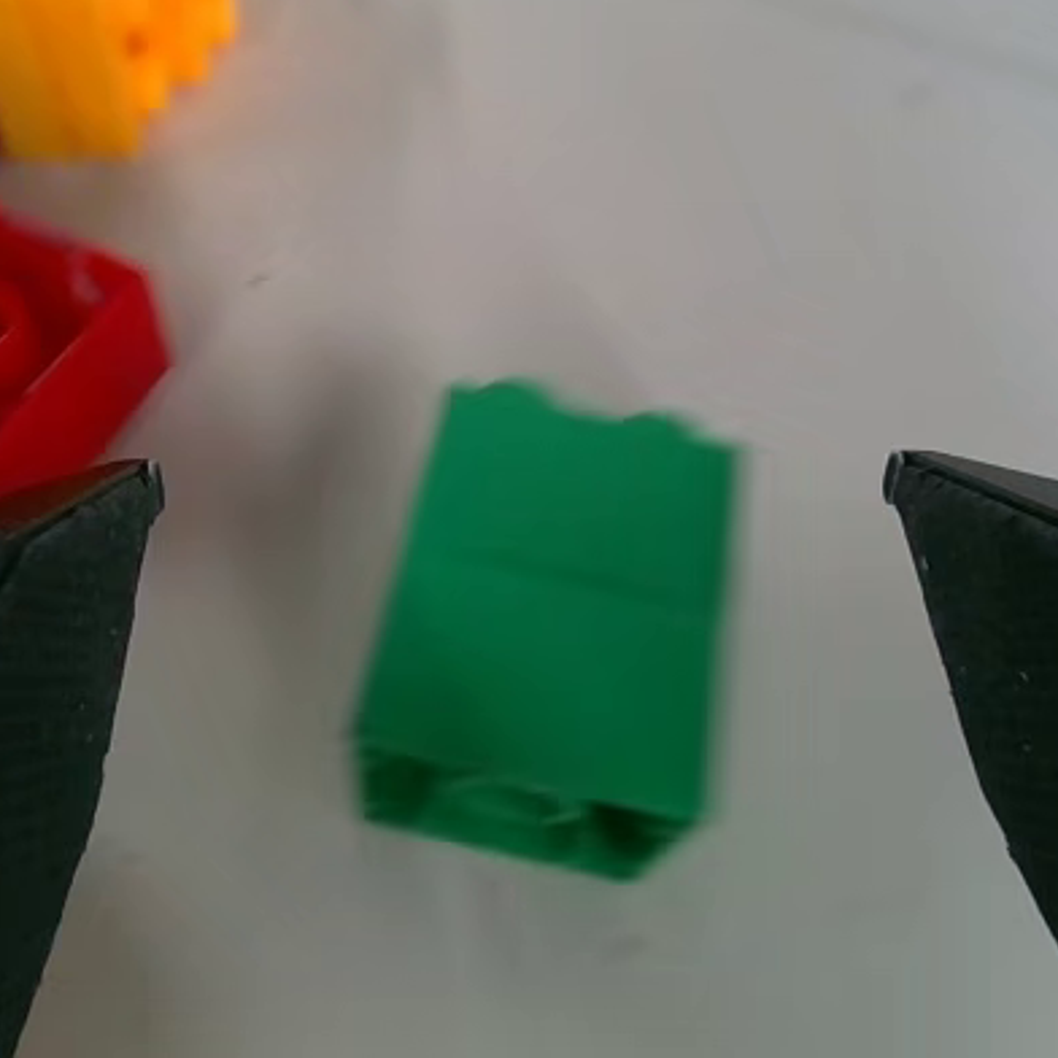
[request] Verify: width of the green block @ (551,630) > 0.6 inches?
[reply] yes
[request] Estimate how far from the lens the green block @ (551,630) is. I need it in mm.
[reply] 110 millimeters
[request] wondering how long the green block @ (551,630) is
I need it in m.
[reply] 0.050 meters
